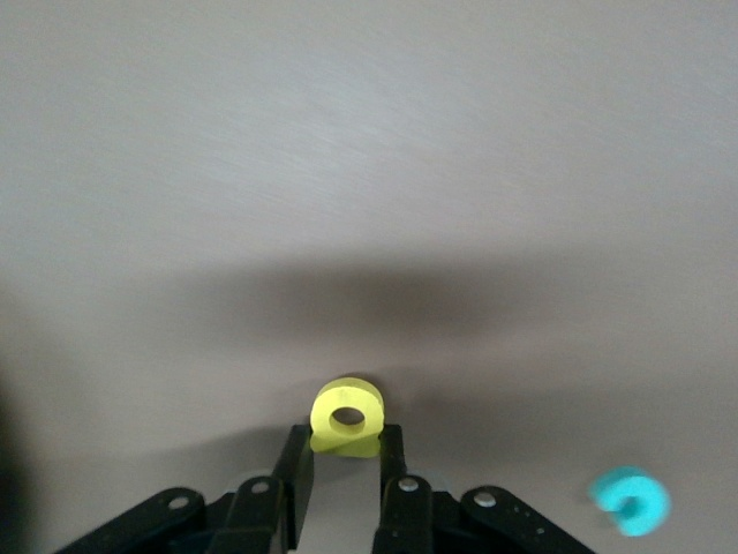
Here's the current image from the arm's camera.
**Question:** What is the distance between the spot at <37, 457> and the spot at <258, 499>, measured point to point?
1: 11.1 centimetres
2: 21.8 centimetres
**Answer:** 1

**Question:** What is the distance between the spot at <544, 222> and the spot at <685, 287>, measured point to point?
1: 12.0 centimetres
2: 5.9 centimetres
3: 50.1 centimetres
4: 24.5 centimetres
**Answer:** 2

**Question:** What is the distance between the spot at <270, 189> and the spot at <714, 485>, measured point to point?
1: 81.1 centimetres
2: 40.6 centimetres
3: 10.2 centimetres
4: 20.4 centimetres
**Answer:** 4

**Question:** So how far away from us is the spot at <37, 457> in this picture?
1: 34.5 centimetres
2: 23.9 centimetres
3: 16.5 centimetres
4: 49.9 centimetres
**Answer:** 3

